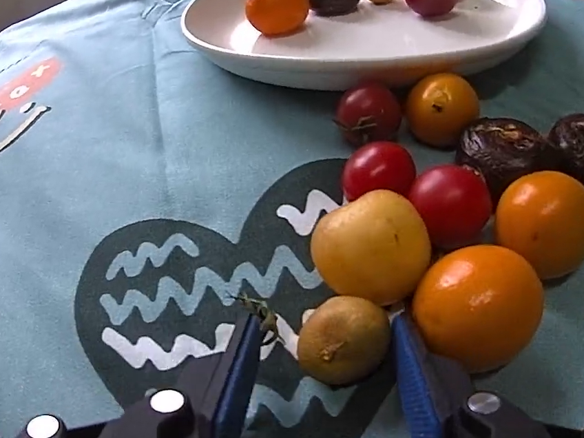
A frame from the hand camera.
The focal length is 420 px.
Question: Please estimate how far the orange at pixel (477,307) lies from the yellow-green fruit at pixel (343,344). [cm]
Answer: 3.8 cm

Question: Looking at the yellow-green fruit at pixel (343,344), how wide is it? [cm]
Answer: 2.5 cm

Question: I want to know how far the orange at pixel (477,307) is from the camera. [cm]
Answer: 10.6 cm

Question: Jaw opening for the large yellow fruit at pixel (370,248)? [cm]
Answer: 3.5 cm

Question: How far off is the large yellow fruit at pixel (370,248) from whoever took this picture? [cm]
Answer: 12.1 cm

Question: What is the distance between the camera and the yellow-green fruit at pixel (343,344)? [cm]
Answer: 11.2 cm

